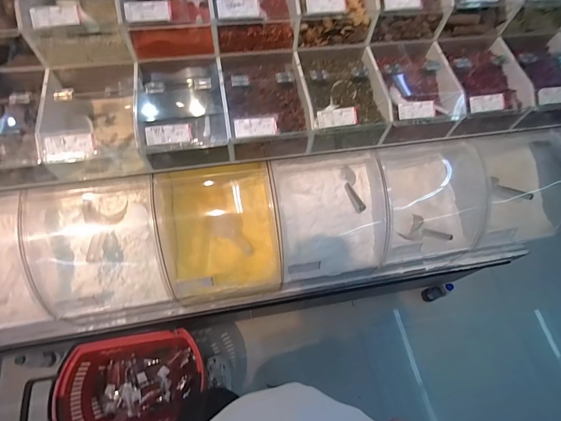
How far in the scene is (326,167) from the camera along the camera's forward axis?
3.004ft

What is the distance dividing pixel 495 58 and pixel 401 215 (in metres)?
0.530

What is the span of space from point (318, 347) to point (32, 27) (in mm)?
1687

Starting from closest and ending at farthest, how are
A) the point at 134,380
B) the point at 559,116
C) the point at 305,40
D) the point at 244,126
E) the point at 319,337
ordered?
the point at 244,126 → the point at 305,40 → the point at 559,116 → the point at 134,380 → the point at 319,337

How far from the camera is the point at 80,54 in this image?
74.4 cm

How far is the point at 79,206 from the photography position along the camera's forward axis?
0.847 metres

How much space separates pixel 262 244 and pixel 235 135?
1.319 feet

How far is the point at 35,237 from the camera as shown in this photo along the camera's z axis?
0.811 metres

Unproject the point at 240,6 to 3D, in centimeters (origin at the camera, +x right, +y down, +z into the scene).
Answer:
(-8.9, -45.7, 72.1)

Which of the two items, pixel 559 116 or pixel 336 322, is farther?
pixel 336 322

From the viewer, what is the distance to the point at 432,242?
3.485ft

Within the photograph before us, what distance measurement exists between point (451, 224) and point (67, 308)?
1.142 metres

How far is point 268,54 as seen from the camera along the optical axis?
82.8 centimetres

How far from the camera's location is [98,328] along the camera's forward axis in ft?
3.160

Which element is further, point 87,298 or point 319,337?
point 319,337

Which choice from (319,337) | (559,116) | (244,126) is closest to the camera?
(244,126)

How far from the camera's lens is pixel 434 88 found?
3.004 ft

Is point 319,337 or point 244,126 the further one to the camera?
point 319,337

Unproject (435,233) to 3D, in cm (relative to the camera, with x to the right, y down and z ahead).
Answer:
(50.4, 7.4, 104.3)

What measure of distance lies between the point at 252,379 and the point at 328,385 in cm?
42.7

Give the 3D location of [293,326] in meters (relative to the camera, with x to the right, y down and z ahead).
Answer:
(0.068, 0.607, 1.681)

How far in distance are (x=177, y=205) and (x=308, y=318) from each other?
104.2 centimetres

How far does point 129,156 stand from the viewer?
30.31 inches
